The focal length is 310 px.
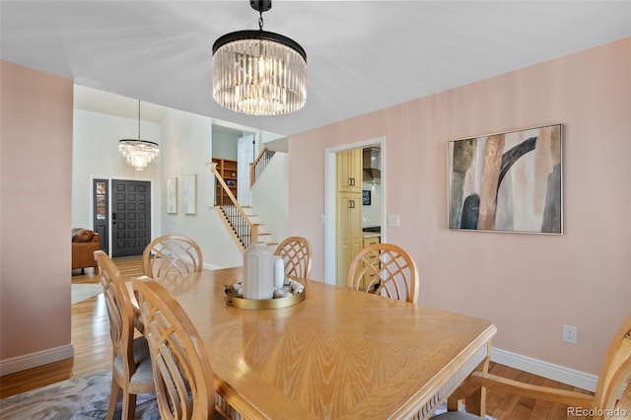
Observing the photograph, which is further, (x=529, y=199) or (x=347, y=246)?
(x=347, y=246)

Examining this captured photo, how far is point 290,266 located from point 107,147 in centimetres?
721

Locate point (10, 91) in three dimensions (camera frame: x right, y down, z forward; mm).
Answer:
(-2236, -871, 2240)

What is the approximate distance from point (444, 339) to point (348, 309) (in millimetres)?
451

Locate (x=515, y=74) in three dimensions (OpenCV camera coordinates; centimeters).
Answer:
(153, -104, 234)

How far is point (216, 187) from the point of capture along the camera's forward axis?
7.06 meters

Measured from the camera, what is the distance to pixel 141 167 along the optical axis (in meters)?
6.59

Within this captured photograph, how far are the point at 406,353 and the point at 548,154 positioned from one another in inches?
78.7

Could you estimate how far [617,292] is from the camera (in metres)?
1.95

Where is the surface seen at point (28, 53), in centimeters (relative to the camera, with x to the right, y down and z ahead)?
(-199, -108, 212)

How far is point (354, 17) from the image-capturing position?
1.71 metres

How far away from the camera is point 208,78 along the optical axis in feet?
8.27

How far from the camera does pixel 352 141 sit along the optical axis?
3.58 meters

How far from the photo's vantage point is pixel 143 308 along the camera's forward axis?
933 mm

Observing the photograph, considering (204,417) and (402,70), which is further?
(402,70)

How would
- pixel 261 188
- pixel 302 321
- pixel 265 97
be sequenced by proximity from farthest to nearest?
pixel 261 188, pixel 265 97, pixel 302 321

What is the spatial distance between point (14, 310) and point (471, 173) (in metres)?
3.67

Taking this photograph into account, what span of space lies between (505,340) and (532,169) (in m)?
1.34

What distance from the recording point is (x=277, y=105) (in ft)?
5.63

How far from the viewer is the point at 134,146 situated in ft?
20.1

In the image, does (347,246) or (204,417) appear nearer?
(204,417)

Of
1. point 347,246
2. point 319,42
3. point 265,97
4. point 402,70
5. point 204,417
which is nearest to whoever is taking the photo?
point 204,417

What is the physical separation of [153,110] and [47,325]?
6.52 metres
